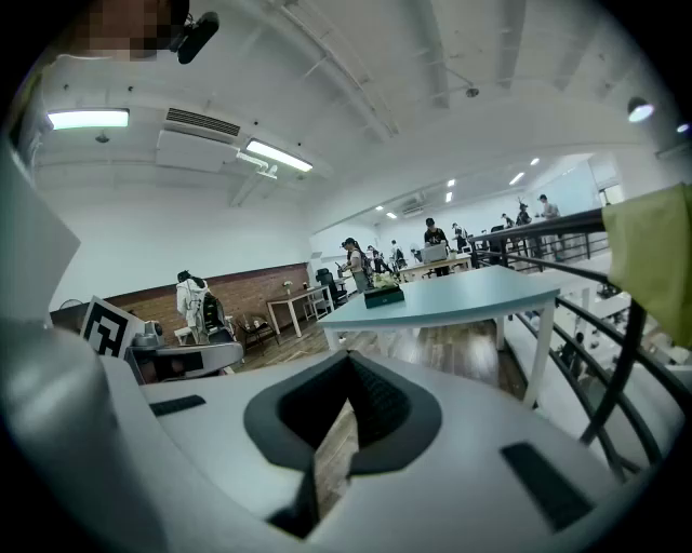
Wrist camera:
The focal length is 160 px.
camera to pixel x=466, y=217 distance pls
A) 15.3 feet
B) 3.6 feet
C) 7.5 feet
A) 15.3 feet
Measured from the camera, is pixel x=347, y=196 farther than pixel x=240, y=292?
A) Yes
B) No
A) Yes
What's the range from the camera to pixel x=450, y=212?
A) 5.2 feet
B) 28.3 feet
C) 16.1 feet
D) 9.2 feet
C) 16.1 feet
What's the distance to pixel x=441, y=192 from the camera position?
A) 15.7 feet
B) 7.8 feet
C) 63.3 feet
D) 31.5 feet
A) 15.7 feet
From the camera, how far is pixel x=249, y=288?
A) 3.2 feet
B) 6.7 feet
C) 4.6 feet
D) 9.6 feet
D) 9.6 feet
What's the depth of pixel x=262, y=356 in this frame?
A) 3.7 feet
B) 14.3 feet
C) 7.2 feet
C) 7.2 feet
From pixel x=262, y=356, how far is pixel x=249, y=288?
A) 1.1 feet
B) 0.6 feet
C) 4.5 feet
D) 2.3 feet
C) 4.5 feet
